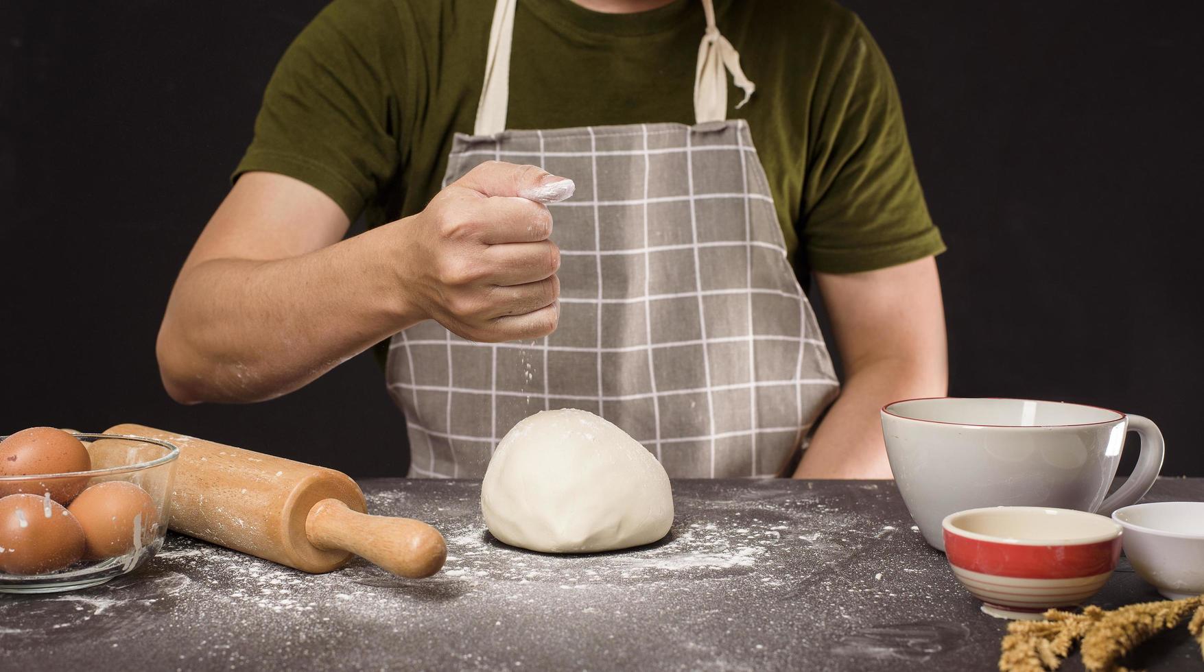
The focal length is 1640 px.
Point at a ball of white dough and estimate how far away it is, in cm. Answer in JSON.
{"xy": [575, 485], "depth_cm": 108.7}
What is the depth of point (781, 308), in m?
1.585
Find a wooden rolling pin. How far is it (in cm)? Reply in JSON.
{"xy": [285, 511], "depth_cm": 103.3}
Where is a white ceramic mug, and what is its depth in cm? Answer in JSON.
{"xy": [1012, 455], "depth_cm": 102.4}
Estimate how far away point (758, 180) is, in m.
1.580
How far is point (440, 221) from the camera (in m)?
1.137
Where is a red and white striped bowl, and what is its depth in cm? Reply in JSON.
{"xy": [1031, 557], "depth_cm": 93.0}
